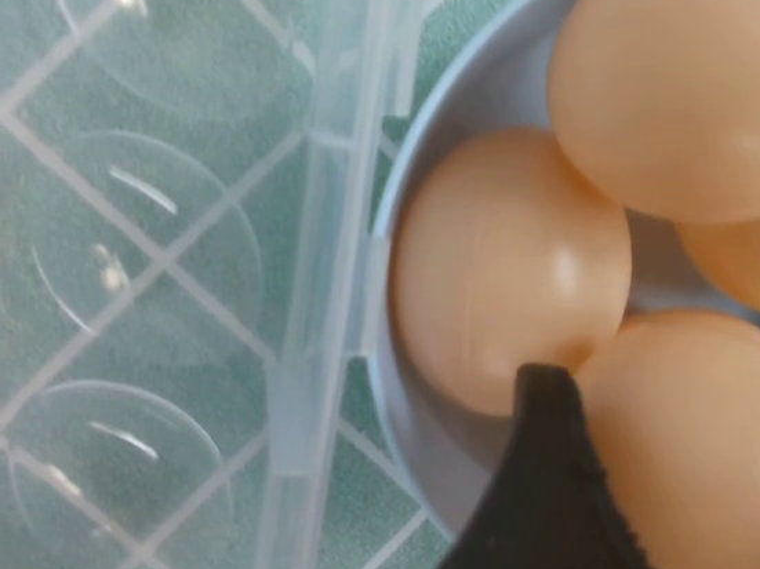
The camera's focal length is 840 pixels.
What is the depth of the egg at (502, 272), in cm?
13.6
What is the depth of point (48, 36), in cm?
16.1
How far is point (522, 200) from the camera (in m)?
0.127
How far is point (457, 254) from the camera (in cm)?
12.9
